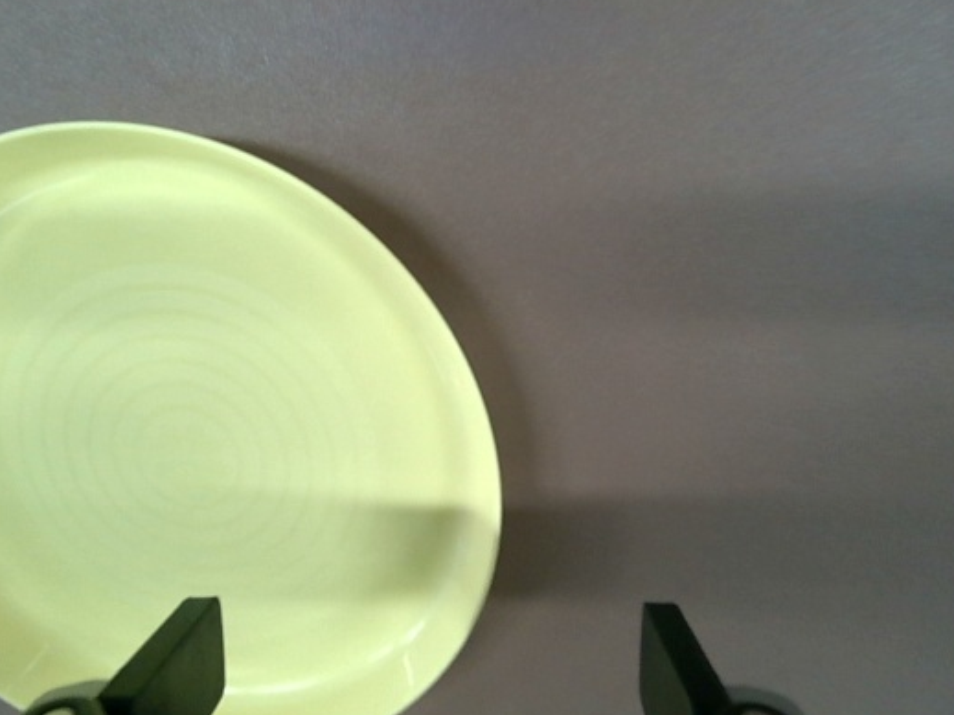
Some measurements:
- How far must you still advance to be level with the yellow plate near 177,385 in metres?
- Roughly 0.034 m.
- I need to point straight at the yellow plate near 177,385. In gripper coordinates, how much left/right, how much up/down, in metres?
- 0.072 m to the left; 0.050 m up.
